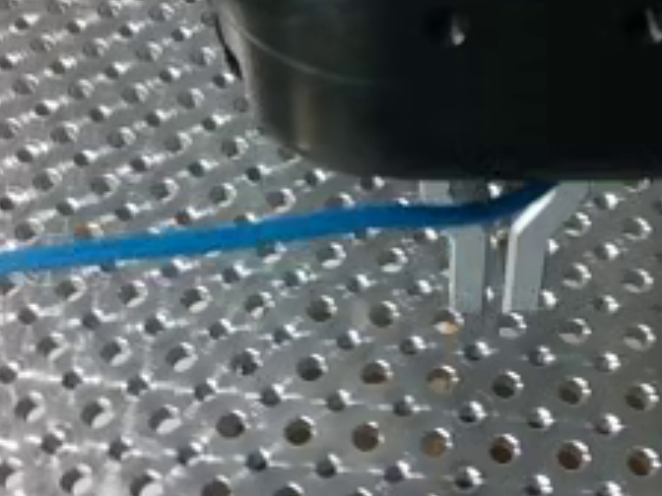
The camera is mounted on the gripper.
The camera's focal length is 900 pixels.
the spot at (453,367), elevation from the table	0.0 centimetres.
